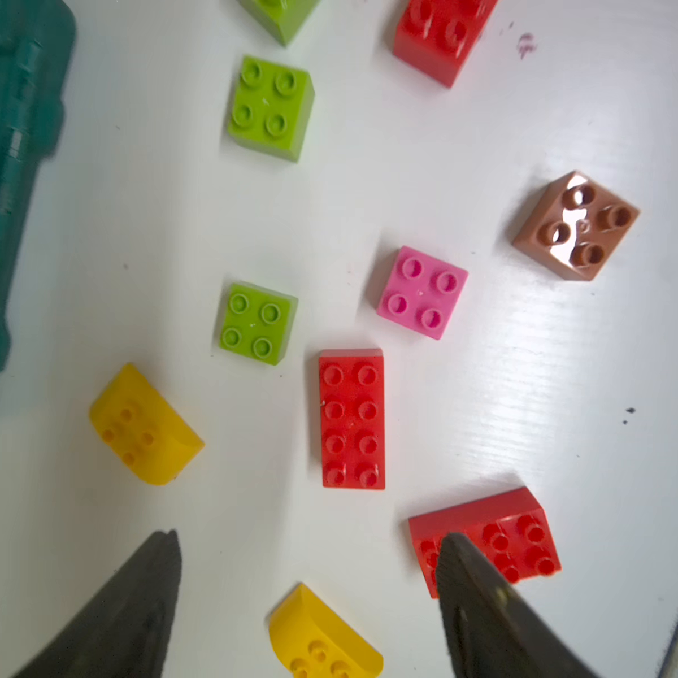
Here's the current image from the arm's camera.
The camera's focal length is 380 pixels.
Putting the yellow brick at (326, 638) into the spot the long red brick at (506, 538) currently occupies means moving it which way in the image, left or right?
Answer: right
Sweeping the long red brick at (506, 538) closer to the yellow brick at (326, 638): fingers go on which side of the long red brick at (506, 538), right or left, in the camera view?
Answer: right
